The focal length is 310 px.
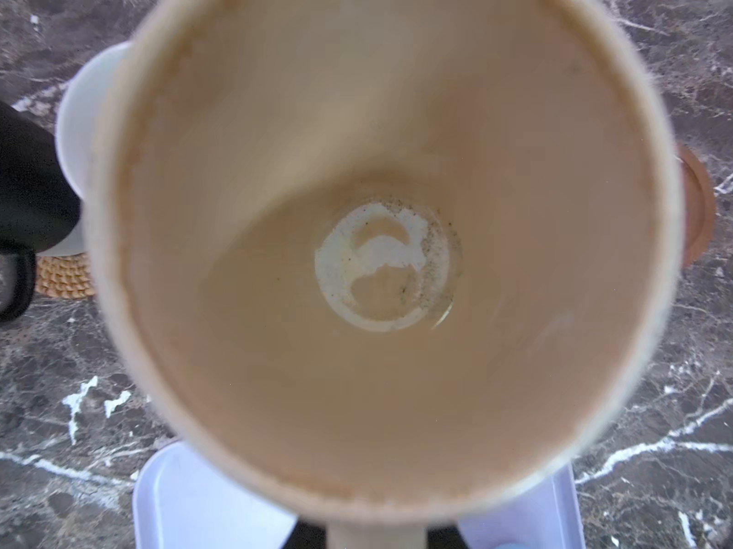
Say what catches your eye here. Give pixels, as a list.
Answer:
- beige-yellow mug [382,256]

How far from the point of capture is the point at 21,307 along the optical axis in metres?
0.18

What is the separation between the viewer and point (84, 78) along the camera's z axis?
0.15 m

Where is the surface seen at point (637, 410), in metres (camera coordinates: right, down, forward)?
(0.220, 0.103, 0.244)

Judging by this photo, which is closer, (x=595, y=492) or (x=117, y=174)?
(x=117, y=174)

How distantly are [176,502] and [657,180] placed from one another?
0.30m

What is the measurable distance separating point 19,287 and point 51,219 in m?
0.04

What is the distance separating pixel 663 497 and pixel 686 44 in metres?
0.36

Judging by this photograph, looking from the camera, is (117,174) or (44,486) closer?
(117,174)

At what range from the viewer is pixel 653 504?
23.9cm

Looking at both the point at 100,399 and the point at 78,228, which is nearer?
the point at 78,228

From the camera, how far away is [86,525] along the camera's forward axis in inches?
8.67

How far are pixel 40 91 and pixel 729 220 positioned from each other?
572mm

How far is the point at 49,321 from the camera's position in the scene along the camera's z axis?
0.23 m

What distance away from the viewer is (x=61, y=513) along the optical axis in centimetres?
22.0

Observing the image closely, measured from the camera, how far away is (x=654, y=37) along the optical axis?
26.9 cm

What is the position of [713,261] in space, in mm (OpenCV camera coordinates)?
(297, -11, 256)

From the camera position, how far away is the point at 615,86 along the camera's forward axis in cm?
4.4
